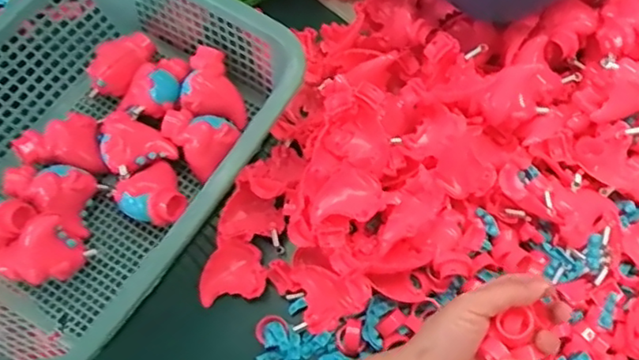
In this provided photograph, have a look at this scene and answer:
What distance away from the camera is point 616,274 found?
46.7cm

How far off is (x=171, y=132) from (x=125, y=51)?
9.9 cm

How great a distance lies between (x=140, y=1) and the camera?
61.3 cm

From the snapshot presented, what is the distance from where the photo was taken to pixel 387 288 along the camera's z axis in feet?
1.615

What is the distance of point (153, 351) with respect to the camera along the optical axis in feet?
1.807

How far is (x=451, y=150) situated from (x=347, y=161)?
0.091m

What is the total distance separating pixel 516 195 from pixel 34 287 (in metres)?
0.416

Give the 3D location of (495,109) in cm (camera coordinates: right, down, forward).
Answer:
(15.5, -6.1, 50.8)

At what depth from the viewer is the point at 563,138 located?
0.499m

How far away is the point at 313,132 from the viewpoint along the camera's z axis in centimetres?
55.2

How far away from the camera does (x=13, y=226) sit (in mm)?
535

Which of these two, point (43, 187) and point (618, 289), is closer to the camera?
point (618, 289)

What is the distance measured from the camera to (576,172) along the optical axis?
1.602ft

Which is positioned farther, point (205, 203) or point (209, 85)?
point (209, 85)

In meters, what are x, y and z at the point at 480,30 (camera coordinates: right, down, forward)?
(0.155, -0.142, 0.560)

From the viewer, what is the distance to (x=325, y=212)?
503 mm

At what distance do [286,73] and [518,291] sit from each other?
0.865 feet

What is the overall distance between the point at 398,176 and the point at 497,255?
0.110m

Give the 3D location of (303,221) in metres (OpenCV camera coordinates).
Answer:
(-0.010, 0.035, 0.496)

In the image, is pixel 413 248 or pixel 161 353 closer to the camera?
pixel 413 248

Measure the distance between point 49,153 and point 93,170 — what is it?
38 millimetres
